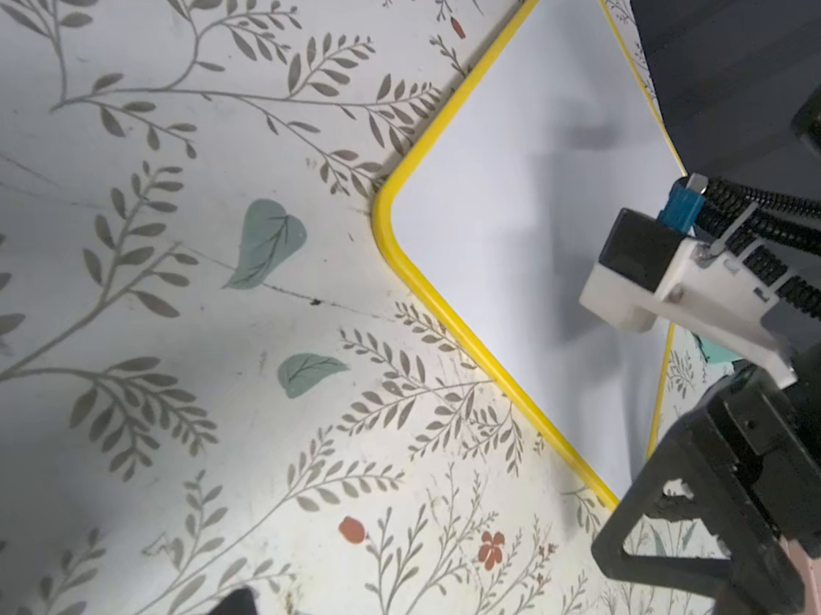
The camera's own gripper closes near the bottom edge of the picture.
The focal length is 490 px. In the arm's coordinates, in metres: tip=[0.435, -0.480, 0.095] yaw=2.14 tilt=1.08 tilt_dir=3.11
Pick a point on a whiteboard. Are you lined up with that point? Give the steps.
Whiteboard: pixel (543, 149)
Where the gripper would land, going straight down: (305, 583)
Gap right in the image ≈ 0.109 m
Gap up in the image ≈ 0.196 m
Image right, in the arm's axes = (cos(yaw), sin(yaw)) = (cos(2.14), sin(2.14)) = (-0.539, 0.842)
Image up, in the arm's axes = (-sin(yaw), cos(yaw)) = (-0.842, -0.539)
Move = gap right × image right + gap up × image up = 0.109 × (-0.539, 0.842) + 0.196 × (-0.842, -0.539) = (-0.224, -0.014) m
Goal = tip + move = (0.435, -0.480) + (-0.224, -0.014) = (0.211, -0.494) m
Distance to move = √((-0.224)² + (-0.014)²) = 0.224 m
Lined up (within 0.02 m)? 0.224 ≥ 0.02, so no
